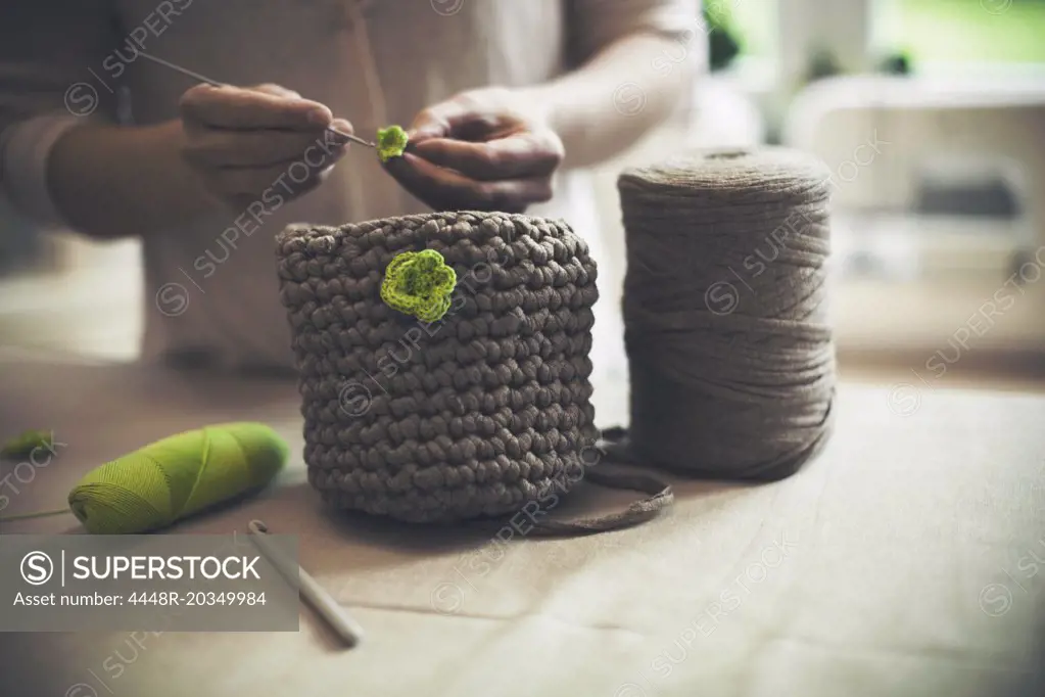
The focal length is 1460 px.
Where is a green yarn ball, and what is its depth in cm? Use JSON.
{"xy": [178, 476], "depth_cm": 80.3}
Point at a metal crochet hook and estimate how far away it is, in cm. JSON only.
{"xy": [226, 85], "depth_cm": 89.4}
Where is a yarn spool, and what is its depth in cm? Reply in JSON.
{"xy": [727, 314], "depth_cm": 84.0}
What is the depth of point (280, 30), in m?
0.998
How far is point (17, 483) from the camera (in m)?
0.878
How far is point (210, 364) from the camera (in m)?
1.091
